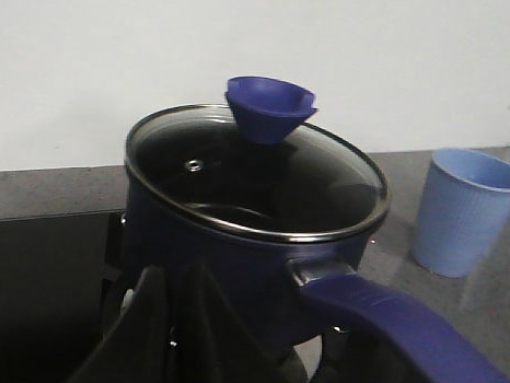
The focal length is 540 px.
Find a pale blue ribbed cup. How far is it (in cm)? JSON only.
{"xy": [473, 190], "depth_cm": 45.5}
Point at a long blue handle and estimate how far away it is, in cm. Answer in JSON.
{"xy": [356, 303], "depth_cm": 23.5}
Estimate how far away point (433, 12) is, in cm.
67.1
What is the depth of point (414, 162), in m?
0.72
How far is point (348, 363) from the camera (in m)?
0.38
